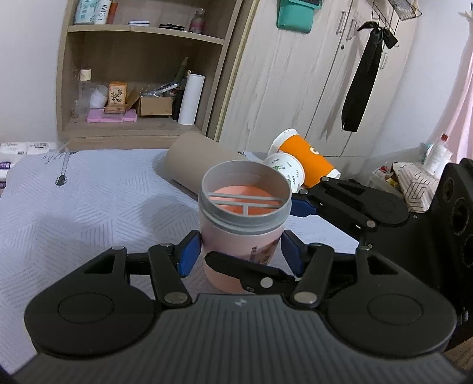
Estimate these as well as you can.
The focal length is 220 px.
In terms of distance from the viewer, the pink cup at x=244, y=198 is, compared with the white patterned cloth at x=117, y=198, closer.
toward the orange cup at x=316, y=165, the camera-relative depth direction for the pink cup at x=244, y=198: farther
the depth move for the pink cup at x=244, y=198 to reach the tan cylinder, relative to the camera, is farther
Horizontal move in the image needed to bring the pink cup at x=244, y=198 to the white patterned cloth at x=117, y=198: left.
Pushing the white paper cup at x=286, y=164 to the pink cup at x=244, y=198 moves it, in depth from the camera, closer
